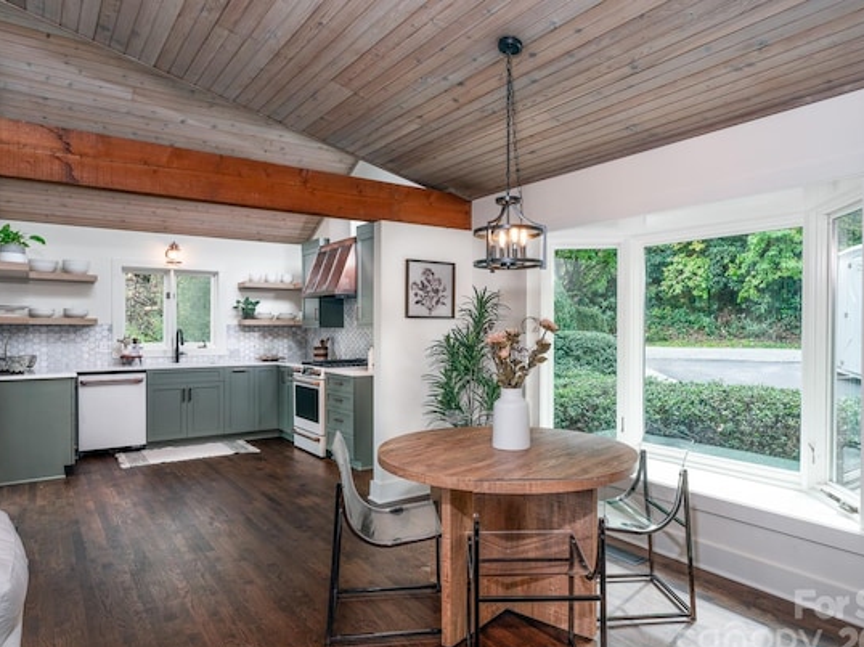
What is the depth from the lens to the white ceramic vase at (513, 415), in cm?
253.3
